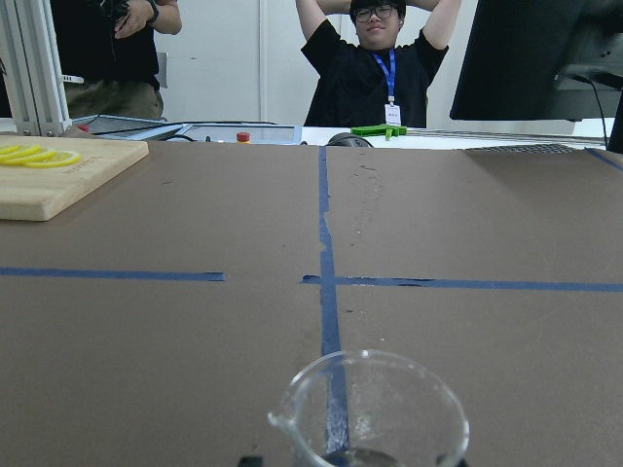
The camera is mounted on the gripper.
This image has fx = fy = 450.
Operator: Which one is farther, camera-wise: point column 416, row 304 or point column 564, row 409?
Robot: point column 416, row 304
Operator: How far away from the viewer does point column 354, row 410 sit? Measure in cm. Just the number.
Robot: 20.5
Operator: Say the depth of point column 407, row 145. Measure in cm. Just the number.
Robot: 116.2
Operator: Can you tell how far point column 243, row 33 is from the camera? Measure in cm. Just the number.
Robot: 234.4
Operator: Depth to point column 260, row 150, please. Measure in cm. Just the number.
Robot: 64.6
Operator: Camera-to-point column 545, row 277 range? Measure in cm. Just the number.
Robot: 32.6
